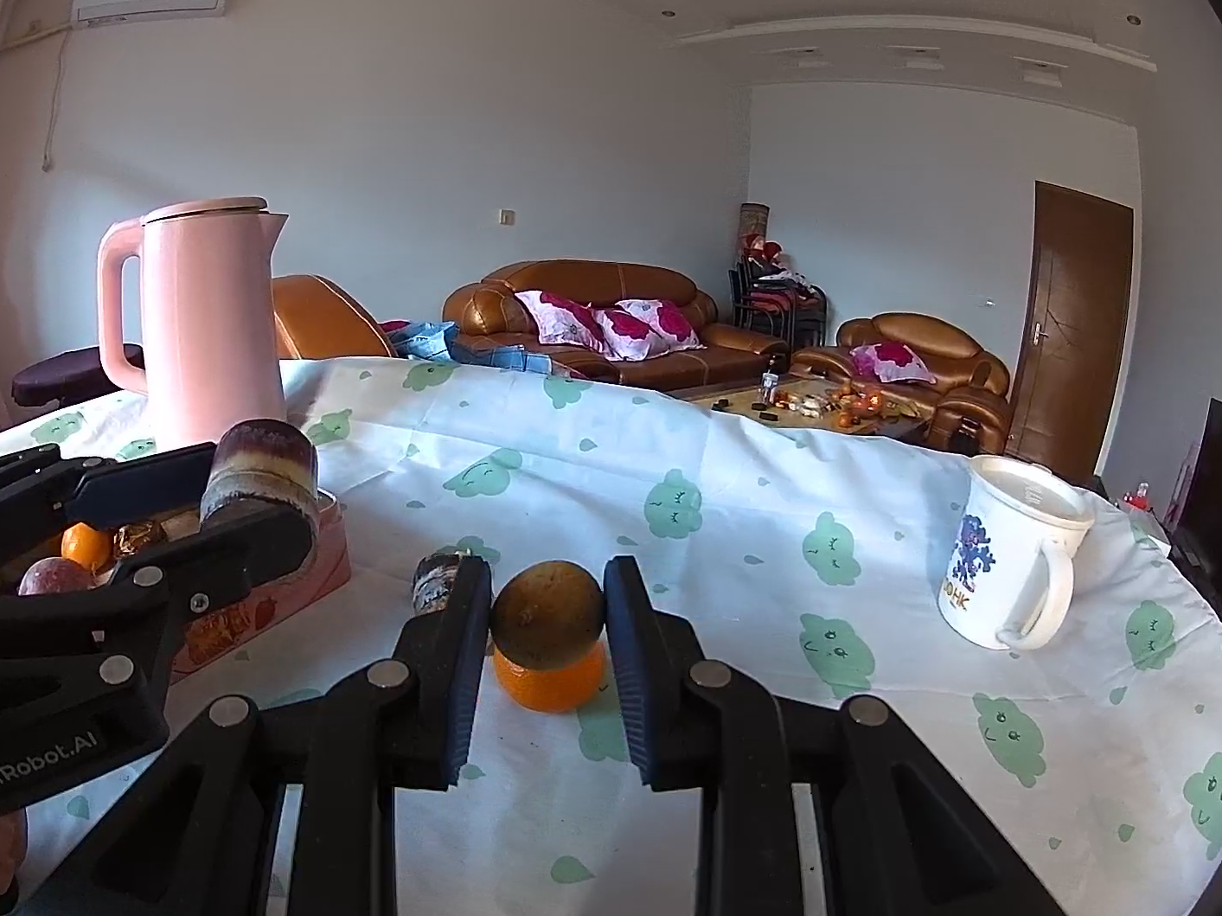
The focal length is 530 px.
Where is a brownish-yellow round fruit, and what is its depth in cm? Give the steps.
Pixel: (547, 614)
Endpoints: (511, 579), (585, 653)
Size in the image = sqrt((585 - 511)^2 + (653 - 579)^2) = 105 px
Actual size: about 2.3 cm
Distance from the camera = focal length * actual size / size in the image = 530 * 2.3 / 105 = 11.6 cm
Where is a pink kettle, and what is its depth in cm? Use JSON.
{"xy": [212, 375], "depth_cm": 38.3}
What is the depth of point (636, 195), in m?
3.42
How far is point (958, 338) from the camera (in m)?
2.73
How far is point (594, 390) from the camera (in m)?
0.45
